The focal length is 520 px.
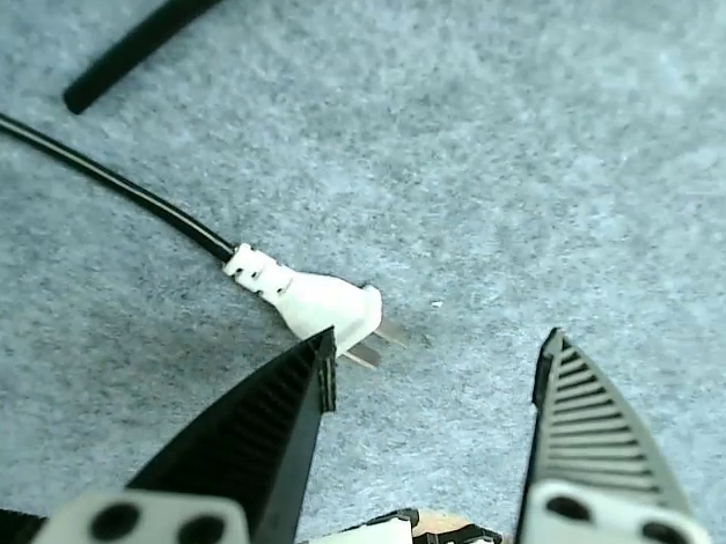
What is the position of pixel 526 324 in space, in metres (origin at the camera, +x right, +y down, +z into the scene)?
(0.047, 0.015, 0.152)

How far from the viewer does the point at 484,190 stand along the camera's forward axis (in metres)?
0.121

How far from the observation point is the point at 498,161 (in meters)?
0.116

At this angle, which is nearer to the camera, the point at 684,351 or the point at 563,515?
the point at 563,515

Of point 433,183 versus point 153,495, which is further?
point 433,183

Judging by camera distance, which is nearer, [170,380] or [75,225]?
[75,225]

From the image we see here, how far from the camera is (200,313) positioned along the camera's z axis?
0.479ft

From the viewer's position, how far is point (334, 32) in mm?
96

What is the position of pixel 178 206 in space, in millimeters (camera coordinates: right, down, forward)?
(-43, -15, 121)

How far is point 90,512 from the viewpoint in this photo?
72mm

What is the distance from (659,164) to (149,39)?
108 mm

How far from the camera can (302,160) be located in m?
0.114

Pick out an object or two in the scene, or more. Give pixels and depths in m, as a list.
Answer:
- white two-prong plug (322, 311): 0.139 m

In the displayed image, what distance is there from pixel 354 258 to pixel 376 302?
15 mm

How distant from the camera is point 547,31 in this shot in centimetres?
9.7

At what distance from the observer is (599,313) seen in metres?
0.149

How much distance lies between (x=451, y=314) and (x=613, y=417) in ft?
0.194
